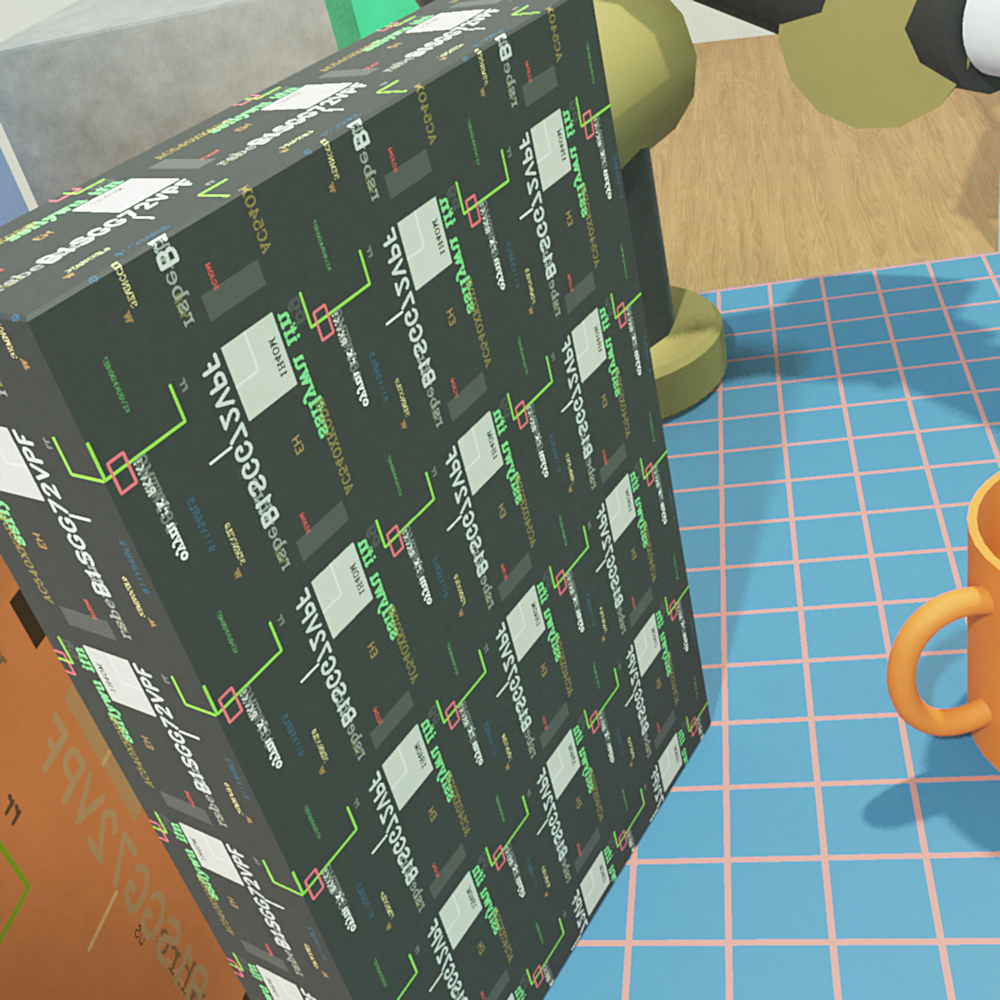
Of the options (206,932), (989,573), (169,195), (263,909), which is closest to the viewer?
(169,195)

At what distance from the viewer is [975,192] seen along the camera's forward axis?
233.9 centimetres

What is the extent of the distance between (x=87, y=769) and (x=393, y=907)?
35.1 cm

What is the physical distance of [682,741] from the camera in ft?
1.54

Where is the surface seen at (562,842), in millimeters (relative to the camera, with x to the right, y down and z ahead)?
(21, 116, 399)

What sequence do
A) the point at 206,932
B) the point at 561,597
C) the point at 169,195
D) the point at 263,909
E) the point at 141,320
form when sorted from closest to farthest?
1. the point at 141,320
2. the point at 169,195
3. the point at 263,909
4. the point at 561,597
5. the point at 206,932

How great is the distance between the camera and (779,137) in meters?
2.84

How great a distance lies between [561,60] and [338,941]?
24.4 centimetres

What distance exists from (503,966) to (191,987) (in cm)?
39.4

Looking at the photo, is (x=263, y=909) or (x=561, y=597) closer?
(x=263, y=909)

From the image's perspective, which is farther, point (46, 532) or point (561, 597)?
point (561, 597)

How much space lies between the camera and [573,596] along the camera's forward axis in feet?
1.25

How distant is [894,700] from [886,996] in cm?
9.9

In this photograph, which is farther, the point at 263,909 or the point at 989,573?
the point at 989,573

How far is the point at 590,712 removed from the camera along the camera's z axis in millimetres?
401

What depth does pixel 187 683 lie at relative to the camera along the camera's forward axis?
25.5cm

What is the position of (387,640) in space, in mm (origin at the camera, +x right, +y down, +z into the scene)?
(-29, 36, 303)

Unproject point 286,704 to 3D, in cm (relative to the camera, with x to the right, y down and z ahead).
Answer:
(-5.0, 4.8, 27.5)

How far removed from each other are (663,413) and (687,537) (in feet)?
0.38

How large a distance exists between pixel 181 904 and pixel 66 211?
0.54m

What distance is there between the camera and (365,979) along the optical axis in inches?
12.49

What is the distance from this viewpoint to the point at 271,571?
264 mm

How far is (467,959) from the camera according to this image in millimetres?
359
